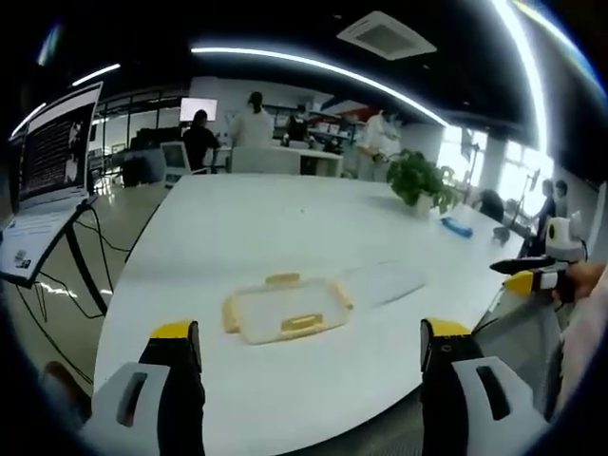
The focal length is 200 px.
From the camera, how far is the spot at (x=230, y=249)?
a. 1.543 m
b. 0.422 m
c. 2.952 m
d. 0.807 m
b
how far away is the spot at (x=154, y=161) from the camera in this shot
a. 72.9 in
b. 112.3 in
b
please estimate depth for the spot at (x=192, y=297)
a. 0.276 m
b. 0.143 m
a
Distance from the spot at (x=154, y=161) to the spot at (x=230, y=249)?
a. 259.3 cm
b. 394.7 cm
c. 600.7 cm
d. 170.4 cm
b
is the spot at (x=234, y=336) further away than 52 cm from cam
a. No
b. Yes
a
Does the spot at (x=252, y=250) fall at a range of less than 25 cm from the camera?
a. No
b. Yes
a
